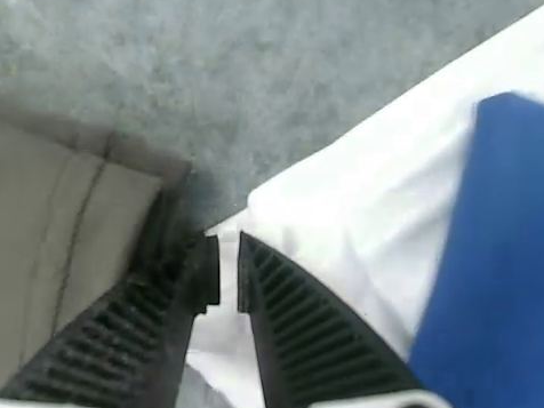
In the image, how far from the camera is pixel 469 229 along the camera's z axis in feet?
0.395

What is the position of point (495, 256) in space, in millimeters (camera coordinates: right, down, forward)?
(48, 11, 115)

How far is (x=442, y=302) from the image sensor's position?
124 millimetres

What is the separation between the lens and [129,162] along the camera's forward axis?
13.0 centimetres

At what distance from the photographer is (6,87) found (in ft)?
0.402

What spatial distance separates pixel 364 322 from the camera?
3.90 inches

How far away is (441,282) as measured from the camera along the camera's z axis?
12.7 cm

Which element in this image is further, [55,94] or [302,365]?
[55,94]

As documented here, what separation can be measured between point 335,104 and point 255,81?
2.1cm

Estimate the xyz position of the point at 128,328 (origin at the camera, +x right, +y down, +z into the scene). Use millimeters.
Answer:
(-27, 23, 97)

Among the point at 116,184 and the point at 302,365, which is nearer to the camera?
the point at 302,365

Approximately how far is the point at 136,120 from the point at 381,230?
6.7cm

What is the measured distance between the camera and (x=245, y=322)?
134 millimetres

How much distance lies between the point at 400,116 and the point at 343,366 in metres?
0.066

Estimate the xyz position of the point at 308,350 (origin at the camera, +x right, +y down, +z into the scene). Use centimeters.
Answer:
(0.6, 2.6, 9.4)

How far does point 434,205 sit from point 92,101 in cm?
8.9

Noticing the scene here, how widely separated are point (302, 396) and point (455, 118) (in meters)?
0.078

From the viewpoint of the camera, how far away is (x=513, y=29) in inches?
4.99

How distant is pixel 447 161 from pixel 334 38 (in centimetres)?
4.1

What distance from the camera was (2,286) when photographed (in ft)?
0.440

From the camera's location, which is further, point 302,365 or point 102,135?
point 102,135
